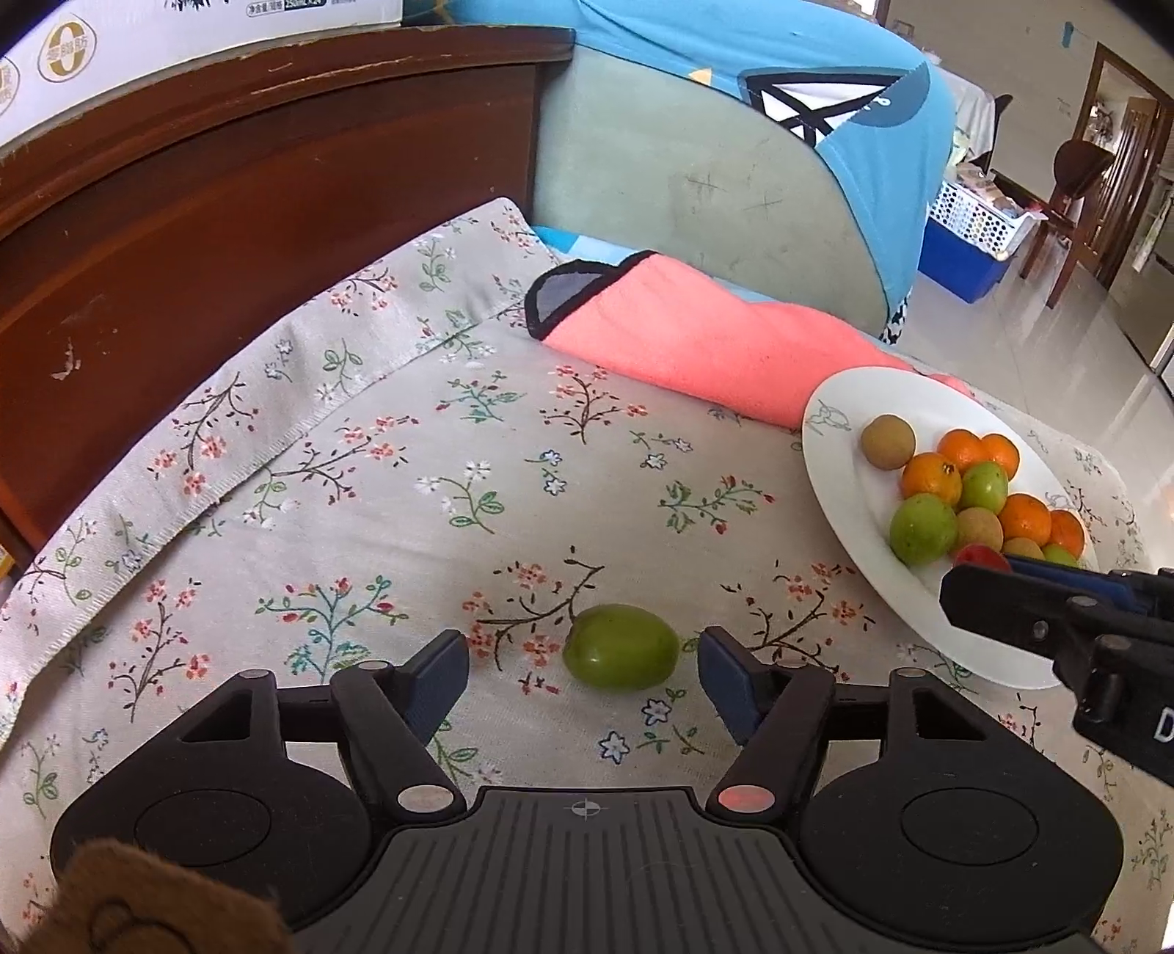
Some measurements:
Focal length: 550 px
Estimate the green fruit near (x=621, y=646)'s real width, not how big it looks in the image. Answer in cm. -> 3 centimetres
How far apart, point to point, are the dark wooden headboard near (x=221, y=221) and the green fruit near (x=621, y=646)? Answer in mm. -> 249 millimetres
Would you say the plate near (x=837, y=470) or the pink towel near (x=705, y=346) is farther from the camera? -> The pink towel
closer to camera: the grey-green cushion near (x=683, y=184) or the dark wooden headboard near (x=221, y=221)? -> The dark wooden headboard
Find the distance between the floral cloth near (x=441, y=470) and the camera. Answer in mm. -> 226 millimetres
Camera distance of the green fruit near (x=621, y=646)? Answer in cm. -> 16 centimetres
